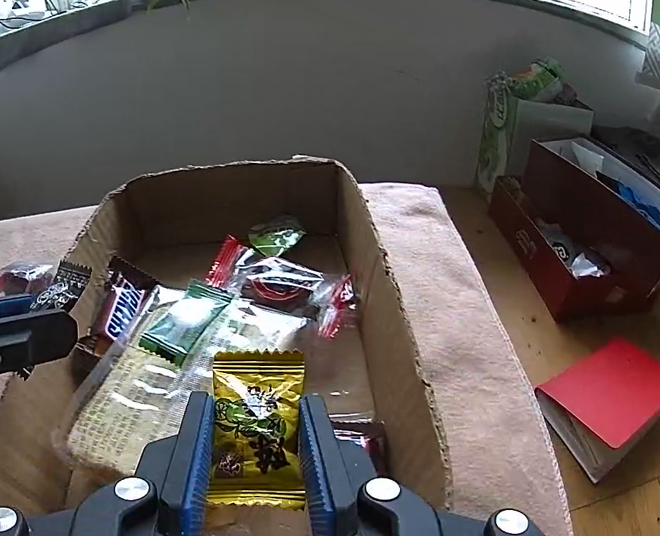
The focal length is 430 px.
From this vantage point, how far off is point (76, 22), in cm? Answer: approximately 58.2 cm
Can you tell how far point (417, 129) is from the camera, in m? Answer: approximately 0.824 m
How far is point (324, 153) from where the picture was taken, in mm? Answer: approximately 832 mm
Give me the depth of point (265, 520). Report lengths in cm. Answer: approximately 15.7 cm
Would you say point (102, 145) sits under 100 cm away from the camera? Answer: yes
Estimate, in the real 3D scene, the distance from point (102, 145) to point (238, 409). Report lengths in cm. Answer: approximately 80.1 cm
